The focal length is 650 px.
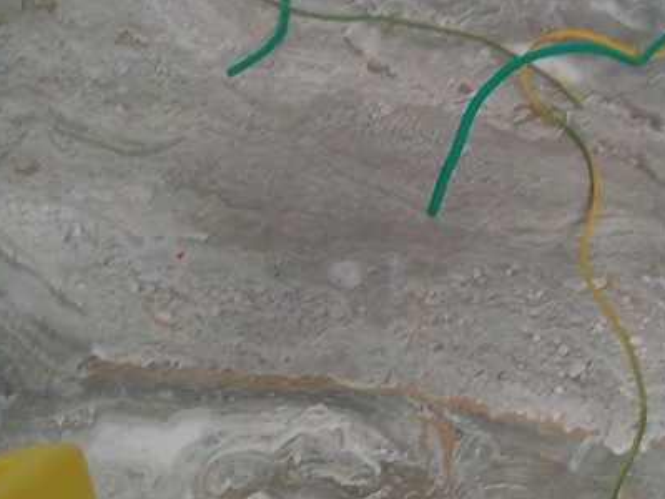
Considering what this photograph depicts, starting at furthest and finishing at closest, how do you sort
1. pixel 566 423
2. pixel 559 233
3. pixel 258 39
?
pixel 258 39 > pixel 559 233 > pixel 566 423

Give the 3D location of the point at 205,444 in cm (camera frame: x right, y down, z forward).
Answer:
(-3.9, 6.1, 20.7)

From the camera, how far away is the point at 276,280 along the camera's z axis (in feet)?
0.732

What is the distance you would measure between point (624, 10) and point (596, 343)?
13.8cm

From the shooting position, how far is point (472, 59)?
248 millimetres

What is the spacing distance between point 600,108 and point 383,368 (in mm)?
128

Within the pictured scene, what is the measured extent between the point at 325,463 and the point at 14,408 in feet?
0.326

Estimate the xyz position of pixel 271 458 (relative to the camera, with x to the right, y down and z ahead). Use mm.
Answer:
(-18, 64, 205)

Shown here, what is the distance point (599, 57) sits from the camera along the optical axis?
246mm

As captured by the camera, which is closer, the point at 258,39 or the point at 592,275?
the point at 592,275

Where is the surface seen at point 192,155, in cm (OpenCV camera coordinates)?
(-5.0, -3.4, 24.0)

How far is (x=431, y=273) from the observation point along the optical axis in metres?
0.221

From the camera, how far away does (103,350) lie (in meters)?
0.218

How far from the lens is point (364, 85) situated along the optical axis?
246 mm

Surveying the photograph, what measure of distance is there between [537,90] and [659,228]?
68 millimetres

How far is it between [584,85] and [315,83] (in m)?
0.103

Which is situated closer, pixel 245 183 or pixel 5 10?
pixel 245 183

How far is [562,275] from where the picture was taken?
21.8cm

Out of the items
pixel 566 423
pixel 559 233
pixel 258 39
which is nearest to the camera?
pixel 566 423

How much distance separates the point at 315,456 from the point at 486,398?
2.24 inches

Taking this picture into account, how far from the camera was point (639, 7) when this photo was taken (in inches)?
9.94

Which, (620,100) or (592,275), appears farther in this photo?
(620,100)

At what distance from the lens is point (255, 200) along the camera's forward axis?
0.233m
